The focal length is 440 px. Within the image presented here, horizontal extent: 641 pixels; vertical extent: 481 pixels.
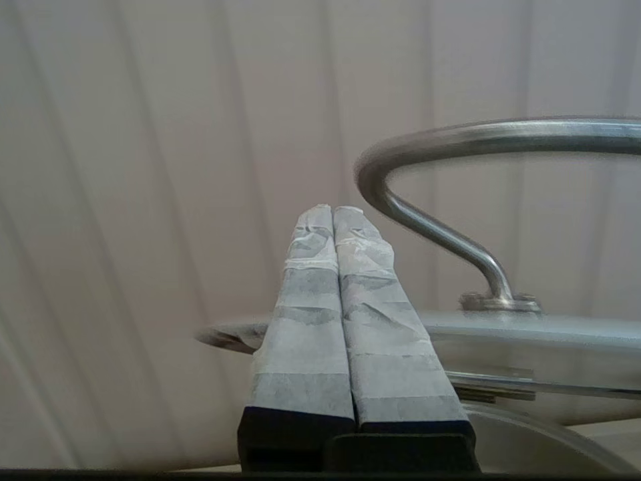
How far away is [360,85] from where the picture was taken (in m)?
0.36

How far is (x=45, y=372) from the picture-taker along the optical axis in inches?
18.08

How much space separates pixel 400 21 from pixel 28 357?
0.49 metres

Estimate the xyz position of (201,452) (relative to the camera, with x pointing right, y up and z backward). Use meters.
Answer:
(-0.144, -0.259, -0.521)

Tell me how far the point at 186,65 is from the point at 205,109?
0.118 feet

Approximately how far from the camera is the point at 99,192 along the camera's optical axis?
1.252 feet

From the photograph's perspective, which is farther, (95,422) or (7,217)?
(95,422)

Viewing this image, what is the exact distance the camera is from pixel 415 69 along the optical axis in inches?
13.94

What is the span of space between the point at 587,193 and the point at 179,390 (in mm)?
459

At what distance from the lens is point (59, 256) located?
1.333 feet

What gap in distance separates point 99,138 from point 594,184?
1.422ft

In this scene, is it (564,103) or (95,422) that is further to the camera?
(95,422)

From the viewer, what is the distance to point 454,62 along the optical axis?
35.3 cm

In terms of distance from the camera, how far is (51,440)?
48.3 centimetres

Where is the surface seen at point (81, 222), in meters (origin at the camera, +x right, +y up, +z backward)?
(-0.222, 0.017, -0.393)

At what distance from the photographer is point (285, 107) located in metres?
0.36
